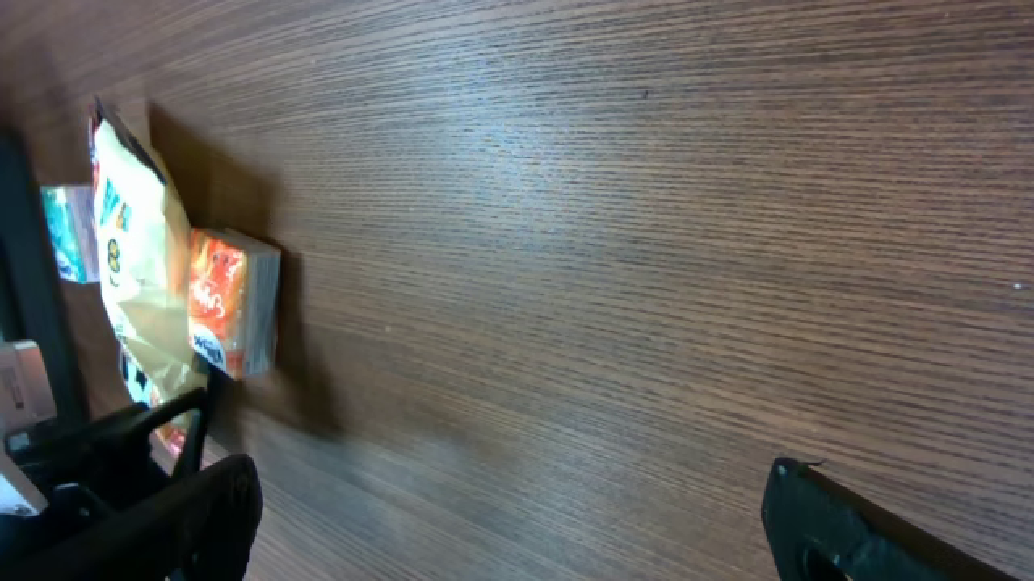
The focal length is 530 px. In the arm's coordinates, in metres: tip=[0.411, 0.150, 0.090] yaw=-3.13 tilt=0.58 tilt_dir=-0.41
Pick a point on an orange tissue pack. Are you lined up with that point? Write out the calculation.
Orange tissue pack: pixel (235, 263)
Spot straight below the gripper: (664, 343)
Gap right in the picture ~ -0.215 m
Gap up in the picture ~ 0.011 m
Picture right, in the arm's axes = (cos(yaw), sin(yaw)) = (cos(-3.13), sin(-3.13)) = (-1.000, -0.012)
Picture up, in the arm's axes = (-sin(yaw), cos(yaw)) = (0.012, -1.000)
Move = gap right * picture right + gap up * picture up = -0.215 * (-1.000, -0.012) + 0.011 * (0.012, -1.000) = (0.215, -0.008) m
Target = tip + move = (0.411, 0.150) + (0.215, -0.008) = (0.626, 0.142) m
Length of the move = sqrt(0.215**2 + (-0.008)**2) = 0.215 m
Lined up (within 0.02 m)? 0.215 >= 0.02, so no
